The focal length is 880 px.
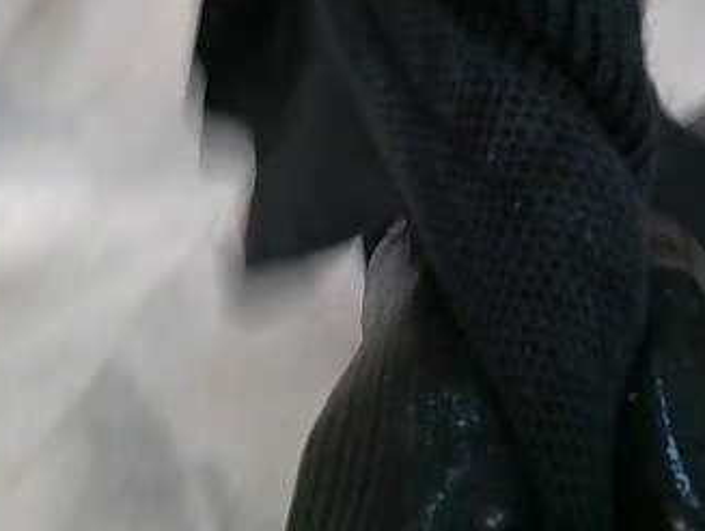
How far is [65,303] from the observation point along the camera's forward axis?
885 millimetres

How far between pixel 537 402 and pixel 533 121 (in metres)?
0.019

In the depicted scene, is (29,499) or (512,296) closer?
(512,296)

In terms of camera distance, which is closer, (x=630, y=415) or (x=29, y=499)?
(x=630, y=415)

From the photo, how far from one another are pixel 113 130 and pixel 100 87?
50 millimetres

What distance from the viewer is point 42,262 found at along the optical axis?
0.895 metres

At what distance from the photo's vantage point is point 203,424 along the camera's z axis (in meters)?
0.853

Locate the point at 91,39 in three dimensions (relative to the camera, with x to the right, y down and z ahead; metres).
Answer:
(-0.273, -0.239, 0.933)

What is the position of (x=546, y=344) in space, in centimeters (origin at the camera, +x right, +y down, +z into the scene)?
(1.3, 0.5, 5.7)

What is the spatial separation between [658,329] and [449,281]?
15mm

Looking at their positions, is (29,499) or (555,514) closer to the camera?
(555,514)

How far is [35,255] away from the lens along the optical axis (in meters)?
0.896

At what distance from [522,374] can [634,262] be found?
0.011 meters

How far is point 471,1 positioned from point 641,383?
29 mm

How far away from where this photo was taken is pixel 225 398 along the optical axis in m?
0.856

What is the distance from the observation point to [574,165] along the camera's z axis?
0.057m

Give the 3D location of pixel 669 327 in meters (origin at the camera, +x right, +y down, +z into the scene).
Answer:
(0.022, 0.004, 0.059)

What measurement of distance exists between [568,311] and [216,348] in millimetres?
826

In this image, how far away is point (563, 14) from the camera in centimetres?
5.7

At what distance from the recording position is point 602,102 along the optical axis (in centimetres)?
5.8

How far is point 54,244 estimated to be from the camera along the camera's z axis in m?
0.897
